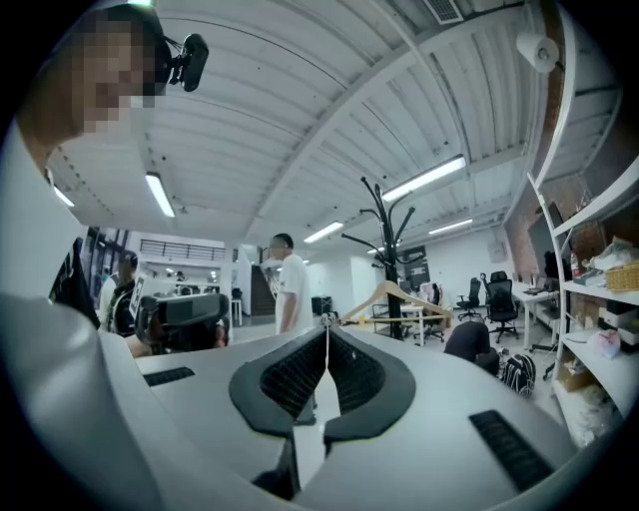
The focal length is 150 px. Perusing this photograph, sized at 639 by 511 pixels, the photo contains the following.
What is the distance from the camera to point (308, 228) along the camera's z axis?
3.888 meters

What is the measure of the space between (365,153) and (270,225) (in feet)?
8.809

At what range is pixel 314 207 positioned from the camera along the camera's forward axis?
2.971m

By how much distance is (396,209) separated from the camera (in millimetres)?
3006

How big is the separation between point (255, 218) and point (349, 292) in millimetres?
3481

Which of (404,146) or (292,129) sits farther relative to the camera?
(404,146)

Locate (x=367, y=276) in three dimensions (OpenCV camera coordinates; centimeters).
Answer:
(146.9, 78.2, 496.9)

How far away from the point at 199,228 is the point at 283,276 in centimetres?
390.0

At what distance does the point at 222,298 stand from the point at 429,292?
398.4 centimetres

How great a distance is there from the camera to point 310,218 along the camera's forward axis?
3.430 metres

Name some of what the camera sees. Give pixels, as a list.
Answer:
- hanger (393, 296)

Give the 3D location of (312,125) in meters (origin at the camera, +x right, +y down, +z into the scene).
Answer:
(-0.134, -1.358, 1.297)

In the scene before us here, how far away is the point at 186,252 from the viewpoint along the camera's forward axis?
3560 mm

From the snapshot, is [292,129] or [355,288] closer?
[292,129]

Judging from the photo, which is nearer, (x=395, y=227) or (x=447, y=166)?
(x=447, y=166)

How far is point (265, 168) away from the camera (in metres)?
1.851

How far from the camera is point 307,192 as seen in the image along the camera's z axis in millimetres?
2475

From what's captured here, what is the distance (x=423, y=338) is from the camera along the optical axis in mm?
2473
